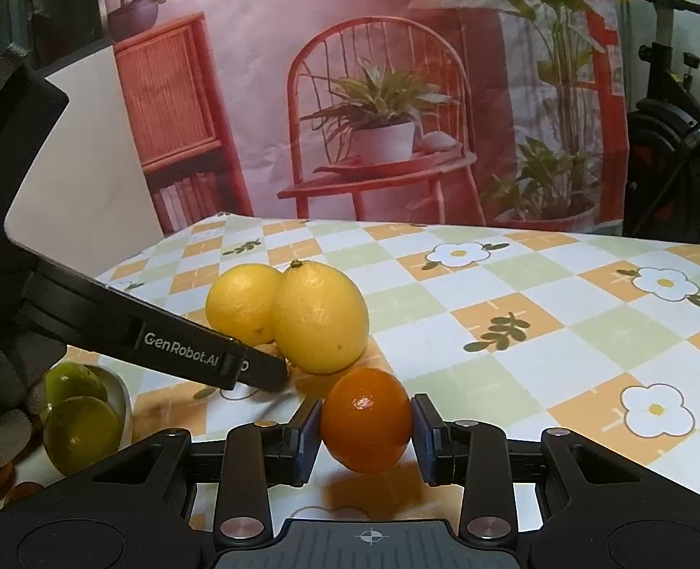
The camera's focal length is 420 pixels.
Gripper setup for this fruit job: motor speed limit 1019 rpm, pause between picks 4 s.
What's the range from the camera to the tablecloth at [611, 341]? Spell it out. Eight inches
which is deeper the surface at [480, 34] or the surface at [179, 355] The surface at [480, 34]
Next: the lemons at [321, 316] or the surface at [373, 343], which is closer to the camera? The lemons at [321, 316]
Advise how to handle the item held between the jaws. Grip gently to avoid bruising it.
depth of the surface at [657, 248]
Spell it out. Twelve inches
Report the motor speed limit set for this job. The motor speed limit is 1019 rpm.
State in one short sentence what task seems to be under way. A gripper is picking up or moving a small orange fruit over a table.
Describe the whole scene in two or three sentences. A black gripper holds a round orange fruit above a table covered with a checked, floral cloth. Two yellow fruits sit together on the table, and green fruits rest in a pale container at the left. Behind the table is a backdrop picturing a red chair with a potted plant, beside a reddish cabinet.
